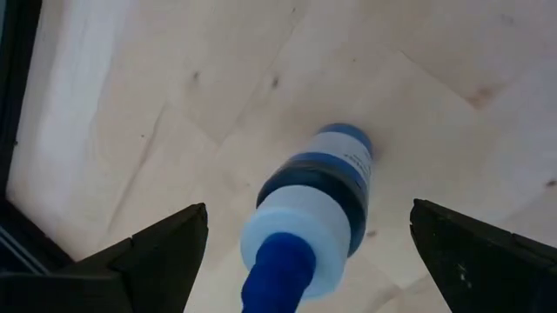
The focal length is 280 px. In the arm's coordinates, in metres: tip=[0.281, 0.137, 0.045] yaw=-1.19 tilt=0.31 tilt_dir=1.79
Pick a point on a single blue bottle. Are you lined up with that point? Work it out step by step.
Single blue bottle: at (314, 213)
Where the gripper would land: (306, 208)
Gap right in the picture ≈ 0.008 m
Gap up in the picture ≈ 0.013 m
Picture right, in the arm's axes = (cos(yaw), sin(yaw)) = (cos(-1.19), sin(-1.19)) = (0.372, -0.928)
Picture up, in the arm's axes = (-sin(yaw), cos(yaw)) = (0.928, 0.372)
Move = gap right × picture right + gap up × picture up = 0.008 × (0.372, -0.928) + 0.013 × (0.928, 0.372) = (0.015, -0.003) m
Goal = tip + move = (0.281, 0.137) + (0.015, -0.003) = (0.296, 0.134) m
Length of the move = √(0.015² + (-0.003)²) = 0.015 m
Lined up (within 0.02 m)? 0.015 < 0.02, so yes
